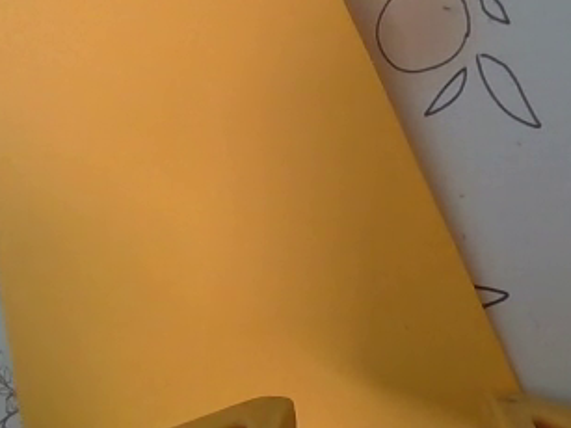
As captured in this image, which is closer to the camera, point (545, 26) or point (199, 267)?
point (545, 26)

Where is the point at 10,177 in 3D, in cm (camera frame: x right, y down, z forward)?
(-5.1, -0.7, 14.6)

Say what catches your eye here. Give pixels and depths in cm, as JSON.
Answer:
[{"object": "paper", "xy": [162, 149], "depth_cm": 11.6}]

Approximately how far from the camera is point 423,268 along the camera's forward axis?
92mm

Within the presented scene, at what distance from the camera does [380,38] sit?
89 mm

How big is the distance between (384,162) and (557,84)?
0.024 m

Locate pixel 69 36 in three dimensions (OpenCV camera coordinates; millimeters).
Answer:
(-35, -29, 124)

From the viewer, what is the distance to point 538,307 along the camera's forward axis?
0.277 feet

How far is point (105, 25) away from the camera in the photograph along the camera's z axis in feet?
0.388

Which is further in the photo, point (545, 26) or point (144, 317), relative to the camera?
point (144, 317)

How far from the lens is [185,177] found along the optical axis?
0.376ft

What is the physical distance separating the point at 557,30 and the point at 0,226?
11.7 centimetres

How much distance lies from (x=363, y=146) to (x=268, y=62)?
0.71 inches

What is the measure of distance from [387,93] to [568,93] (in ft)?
0.075

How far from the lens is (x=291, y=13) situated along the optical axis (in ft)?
0.311

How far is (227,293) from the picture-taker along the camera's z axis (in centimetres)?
11.5

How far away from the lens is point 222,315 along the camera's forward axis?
11.7cm

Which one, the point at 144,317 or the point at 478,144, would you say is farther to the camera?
the point at 144,317
